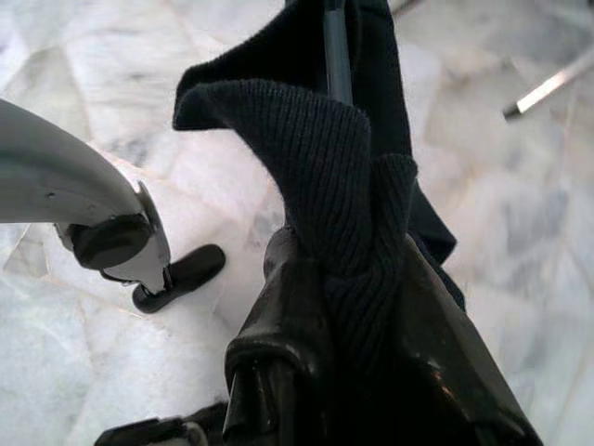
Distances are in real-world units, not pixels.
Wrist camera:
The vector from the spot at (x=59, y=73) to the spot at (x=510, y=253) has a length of 112 cm.
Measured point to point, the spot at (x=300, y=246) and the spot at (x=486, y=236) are 80 cm apart.
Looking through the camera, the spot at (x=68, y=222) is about 32 cm away.
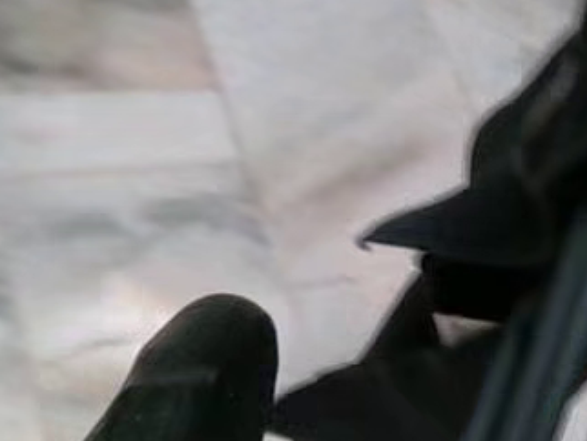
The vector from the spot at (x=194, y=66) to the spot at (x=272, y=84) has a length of 10 cm.
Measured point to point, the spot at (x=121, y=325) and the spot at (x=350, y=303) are 25 cm apart.
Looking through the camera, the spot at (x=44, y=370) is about 79 cm away.
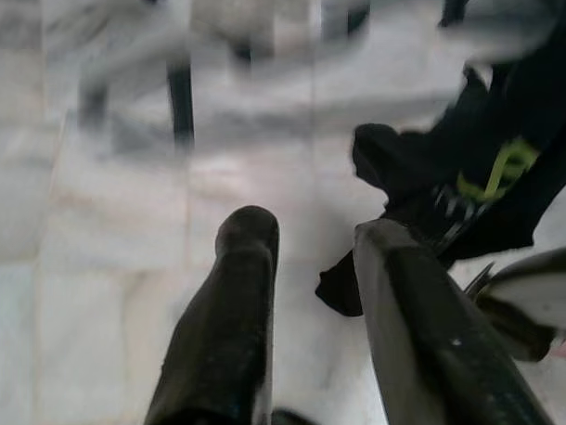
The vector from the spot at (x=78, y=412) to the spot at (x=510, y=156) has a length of 72 cm.
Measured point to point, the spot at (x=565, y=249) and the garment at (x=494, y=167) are 10 cm apart.
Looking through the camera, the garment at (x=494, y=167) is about 33 cm away.
